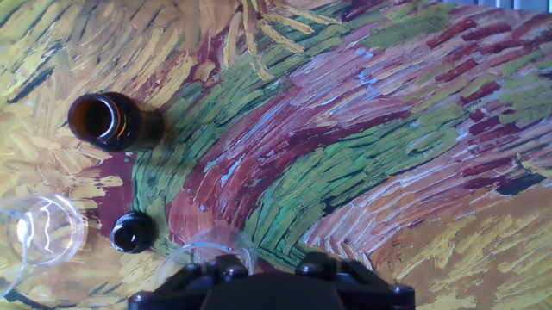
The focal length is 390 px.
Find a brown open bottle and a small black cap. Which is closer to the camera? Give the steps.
Brown open bottle: at (102, 120), depth ≈ 33.9 cm
Small black cap: at (134, 232), depth ≈ 40.9 cm
Comparison: 33.9 < 40.9
Closer to the camera: brown open bottle
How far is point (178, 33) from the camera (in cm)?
43.0
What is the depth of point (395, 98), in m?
0.43
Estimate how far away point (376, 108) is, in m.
0.43
